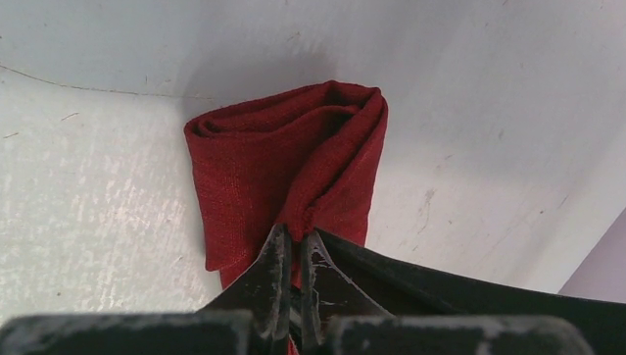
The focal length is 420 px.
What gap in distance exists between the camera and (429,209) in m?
0.303

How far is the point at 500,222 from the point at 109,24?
14.75 inches

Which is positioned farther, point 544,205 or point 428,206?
point 544,205

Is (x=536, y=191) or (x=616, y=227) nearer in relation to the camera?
(x=536, y=191)

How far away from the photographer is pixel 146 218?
0.548ft

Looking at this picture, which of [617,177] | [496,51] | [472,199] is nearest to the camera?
[496,51]

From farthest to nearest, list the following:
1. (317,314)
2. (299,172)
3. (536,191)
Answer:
(536,191) → (299,172) → (317,314)

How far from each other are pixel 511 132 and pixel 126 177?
0.272m

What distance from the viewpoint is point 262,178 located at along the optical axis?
164mm

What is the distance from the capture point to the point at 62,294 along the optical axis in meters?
0.163

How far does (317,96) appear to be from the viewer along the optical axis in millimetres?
176

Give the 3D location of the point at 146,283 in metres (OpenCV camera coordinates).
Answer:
(-0.075, 0.048, 0.186)

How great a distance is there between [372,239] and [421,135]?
0.076 m

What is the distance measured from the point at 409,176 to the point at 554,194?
27.5 cm

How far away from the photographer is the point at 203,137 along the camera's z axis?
0.151 metres

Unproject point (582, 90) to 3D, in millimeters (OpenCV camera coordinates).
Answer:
(220, -71, 348)

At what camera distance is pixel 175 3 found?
5.18 inches

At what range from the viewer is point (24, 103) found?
12.1 centimetres

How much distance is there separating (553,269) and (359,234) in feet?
1.841

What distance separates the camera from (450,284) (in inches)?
5.78

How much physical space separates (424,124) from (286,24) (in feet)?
0.382

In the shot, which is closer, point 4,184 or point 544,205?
point 4,184

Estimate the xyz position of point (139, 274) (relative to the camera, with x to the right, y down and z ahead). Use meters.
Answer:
(-0.076, 0.042, 0.180)
